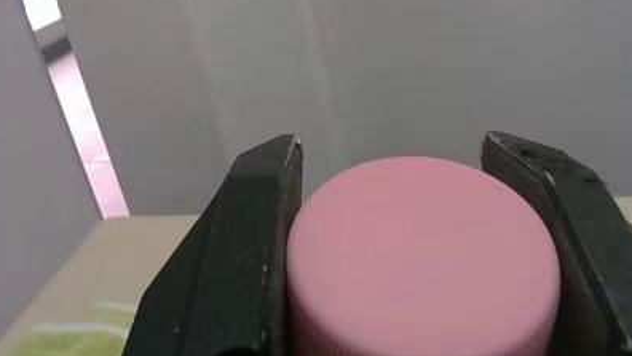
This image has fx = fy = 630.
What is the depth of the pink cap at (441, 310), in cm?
6.6
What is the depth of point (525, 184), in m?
0.080
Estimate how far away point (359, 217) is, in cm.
7.4
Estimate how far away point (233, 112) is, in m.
0.853
